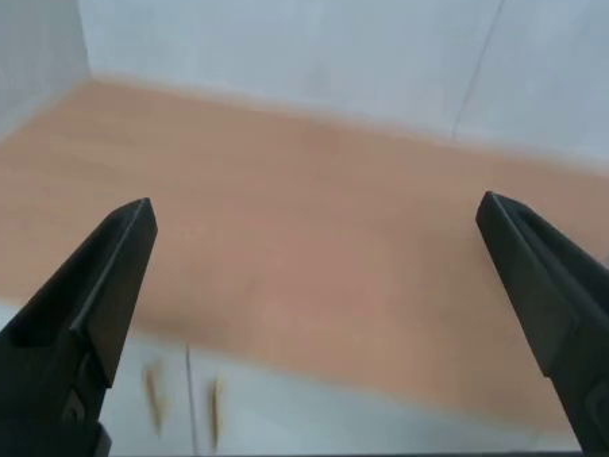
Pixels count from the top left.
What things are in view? Two gripper fingers, a brown surface, pale panels
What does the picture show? Two dark gripper fingers are in front of a blurry, plain light-brown surface with pale panels around it.
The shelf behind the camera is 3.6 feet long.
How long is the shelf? 3.6 feet
how far away is the point at column 301, row 427 from the camera in this shot
[inches] Tell me briefly. Around 21.9 inches.
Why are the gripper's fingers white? The gripper's fingers are actually black, not white.
